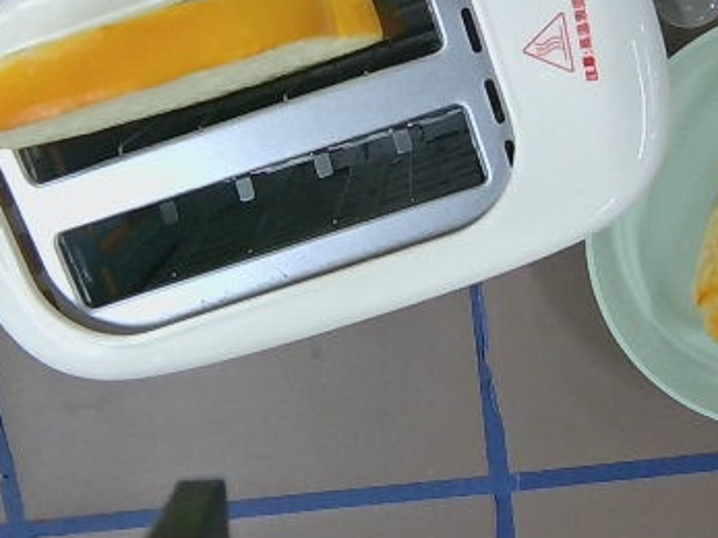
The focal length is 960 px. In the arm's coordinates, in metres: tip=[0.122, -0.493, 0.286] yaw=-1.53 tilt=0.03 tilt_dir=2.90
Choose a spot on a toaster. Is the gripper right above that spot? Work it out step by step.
Toaster: pixel (100, 220)
Where the gripper would land: (486, 278)
Error right in the picture ≈ -0.116 m
Error up in the picture ≈ 0.021 m
Picture right, in the arm's axes = (cos(yaw), sin(yaw)) = (cos(-1.53), sin(-1.53)) = (0.041, -0.999)
Picture up, in the arm's axes = (-sin(yaw), cos(yaw)) = (0.999, 0.041)
Move = error right · picture right + error up · picture up = -0.116 · (0.041, -0.999) + 0.021 · (0.999, 0.041) = (0.016, 0.117) m
New position = tip + move = (0.122, -0.493) + (0.016, 0.117) = (0.138, -0.376) m
Length of the move = √(0.016² + 0.117²) = 0.118 m
Lined up (within 0.02 m)? 0.118 ≥ 0.02, so no
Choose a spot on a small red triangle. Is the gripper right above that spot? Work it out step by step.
Small red triangle: pixel (551, 44)
Where the gripper would land: (486, 278)
Error right in the picture ≈ 0.020 m
Error up in the picture ≈ 0.070 m
Picture right, in the arm's axes = (cos(yaw), sin(yaw)) = (cos(-1.53), sin(-1.53)) = (0.041, -0.999)
Picture up, in the arm's axes = (-sin(yaw), cos(yaw)) = (0.999, 0.041)
Move = error right · picture right + error up · picture up = 0.020 · (0.041, -0.999) + 0.070 · (0.999, 0.041) = (0.071, -0.017) m
New position = tip + move = (0.122, -0.493) + (0.071, -0.017) = (0.193, -0.510) m
Length of the move = √(0.071² + (-0.017)²) = 0.073 m
Lined up (within 0.02 m)? 0.073 ≥ 0.02, so no
